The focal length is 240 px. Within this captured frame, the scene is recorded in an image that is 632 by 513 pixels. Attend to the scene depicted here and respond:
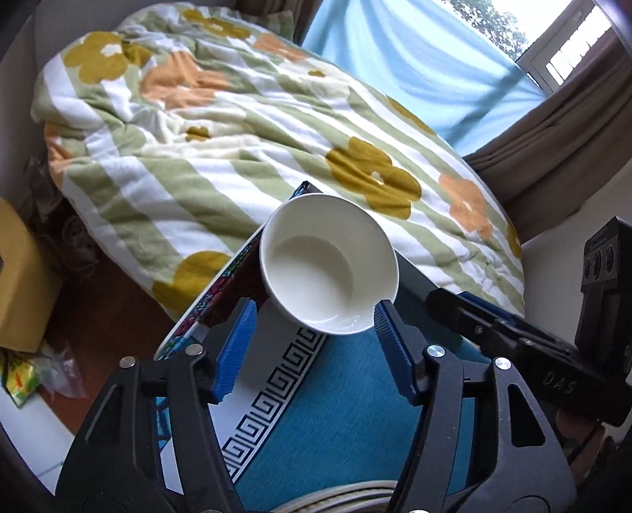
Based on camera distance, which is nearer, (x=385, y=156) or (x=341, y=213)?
(x=341, y=213)

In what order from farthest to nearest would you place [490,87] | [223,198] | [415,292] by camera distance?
1. [490,87]
2. [223,198]
3. [415,292]

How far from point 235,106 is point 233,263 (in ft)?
1.68

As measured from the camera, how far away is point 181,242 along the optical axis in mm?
355

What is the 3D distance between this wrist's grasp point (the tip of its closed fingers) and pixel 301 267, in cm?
7.3

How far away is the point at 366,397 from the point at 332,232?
14.9 cm

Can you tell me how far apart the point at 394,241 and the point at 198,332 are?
0.44 m

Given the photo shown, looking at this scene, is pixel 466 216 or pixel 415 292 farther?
pixel 466 216

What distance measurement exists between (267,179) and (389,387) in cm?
39.1

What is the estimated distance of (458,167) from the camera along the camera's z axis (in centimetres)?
80.3

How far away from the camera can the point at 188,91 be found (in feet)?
1.53

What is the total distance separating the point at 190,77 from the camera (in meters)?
0.47

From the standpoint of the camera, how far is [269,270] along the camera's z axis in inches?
7.28

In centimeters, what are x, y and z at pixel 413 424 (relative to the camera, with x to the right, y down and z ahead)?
(9.7, 18.2, 17.7)

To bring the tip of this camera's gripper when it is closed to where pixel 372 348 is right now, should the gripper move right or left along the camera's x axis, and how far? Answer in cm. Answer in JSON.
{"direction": "right", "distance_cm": 5.0}

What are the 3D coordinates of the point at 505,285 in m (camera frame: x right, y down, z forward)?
(0.678, 0.153, 0.666)

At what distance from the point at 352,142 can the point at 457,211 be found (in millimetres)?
411

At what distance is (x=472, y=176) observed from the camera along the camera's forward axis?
2.685ft

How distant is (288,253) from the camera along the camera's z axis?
0.20 meters

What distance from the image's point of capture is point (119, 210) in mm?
328

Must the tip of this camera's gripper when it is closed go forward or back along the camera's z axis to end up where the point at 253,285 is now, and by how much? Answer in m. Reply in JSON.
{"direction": "forward", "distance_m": 0.034}

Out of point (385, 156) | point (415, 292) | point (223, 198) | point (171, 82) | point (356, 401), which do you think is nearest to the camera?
point (356, 401)

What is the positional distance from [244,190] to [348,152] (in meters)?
0.30

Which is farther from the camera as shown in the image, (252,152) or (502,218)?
(502,218)

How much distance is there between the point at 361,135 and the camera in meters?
0.65

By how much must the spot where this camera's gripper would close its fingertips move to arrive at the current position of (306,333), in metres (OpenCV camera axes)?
(-0.007, 0.038, 0.055)

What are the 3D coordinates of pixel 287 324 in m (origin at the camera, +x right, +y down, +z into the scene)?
(-0.023, 0.064, 0.182)
